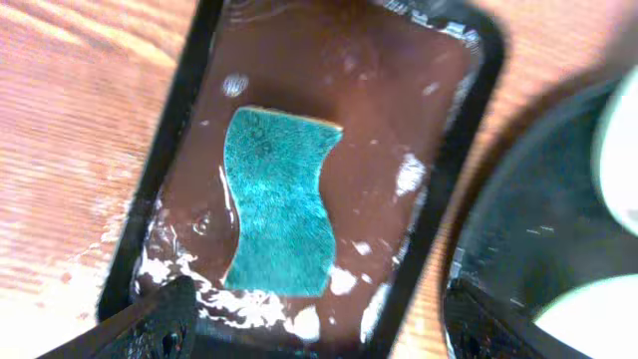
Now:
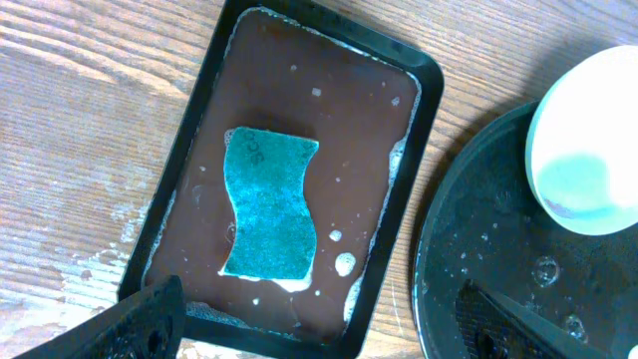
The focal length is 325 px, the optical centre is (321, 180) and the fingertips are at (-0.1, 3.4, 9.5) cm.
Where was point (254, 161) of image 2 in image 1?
[260, 152]
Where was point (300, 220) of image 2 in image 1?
[315, 223]
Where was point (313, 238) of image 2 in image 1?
[331, 244]
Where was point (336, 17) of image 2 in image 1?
out of view
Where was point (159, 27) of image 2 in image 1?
out of view
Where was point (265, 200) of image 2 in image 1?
[273, 201]
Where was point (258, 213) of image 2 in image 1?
[265, 216]
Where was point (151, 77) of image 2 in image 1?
[131, 39]
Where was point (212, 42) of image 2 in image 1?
out of view
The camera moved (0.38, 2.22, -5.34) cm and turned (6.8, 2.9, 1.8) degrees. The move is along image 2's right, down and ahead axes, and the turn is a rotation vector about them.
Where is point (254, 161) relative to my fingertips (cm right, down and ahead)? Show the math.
Same point in image 1: (260, 152)
Lens distortion: small
With the camera's turn undone = (260, 152) rotated by (-6.8, -2.9, -1.8) degrees = (243, 193)
Shift in y = 193 − 161 = 32 px
Pixels from centre = 193 − 180 = 13 px
Depth = (focal length × move down − pixels from centre × move ahead) / shift = (325 × 2.22 − 13 × (-5.34)) / 32 = (721.5 − (-69.42)) / 32 = 790.92 / 32 = 24.7 cm
Right of the camera = (x − centre x) × depth / focal length = (254 − 321) × 24.7 / 325 = -5.1 cm
Down from the camera = (y − centre y) × depth / focal length = (161 − 180) × 24.7 / 325 = -1.4 cm
From the fingertips = (right, down, depth) − fingertips = (-5.1, -1.4, 24.7) − (-0.1, 3.4, 9.5) = (-5.0, -4.8, 15.2) cm
Between the fingers? no
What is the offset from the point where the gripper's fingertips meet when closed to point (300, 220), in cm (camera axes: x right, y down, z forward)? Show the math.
Same point in image 1: (315, 223)
Lens distortion: small
With the camera's turn undone = (315, 223) rotated by (-6.8, -2.9, -1.8) degrees = (300, 264)
Shift in y = 264 − 220 = 44 px
Pixels from centre = 264 − 180 = 84 px
Depth = (focal length × move down − pixels from centre × move ahead) / shift = (325 × 2.22 − 84 × (-5.34)) / 44 = (721.5 − (-448.56)) / 44 = 1170.06 / 44 = 26.6 cm
Right of the camera = (x − centre x) × depth / focal length = (300 − 321) × 26.6 / 325 = -1.7 cm
Down from the camera = (y − centre y) × depth / focal length = (220 − 180) × 26.6 / 325 = 3.3 cm
From the fingertips = (right, down, depth) − fingertips = (-1.7, 3.3, 26.6) − (-0.1, 3.4, 9.5) = (-1.6, -0.1, 17.1) cm
Between the fingers? no
